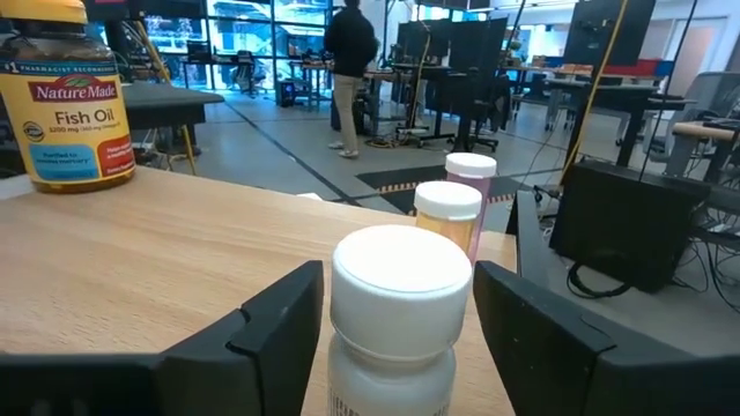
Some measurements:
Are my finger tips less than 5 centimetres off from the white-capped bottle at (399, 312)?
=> yes
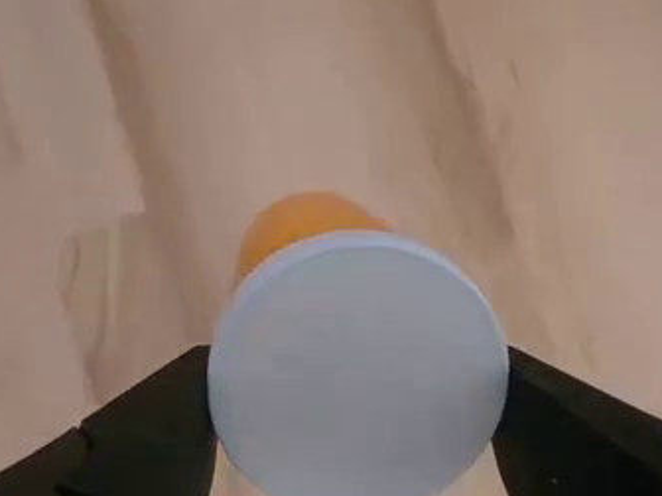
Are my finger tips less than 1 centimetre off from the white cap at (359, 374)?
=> no
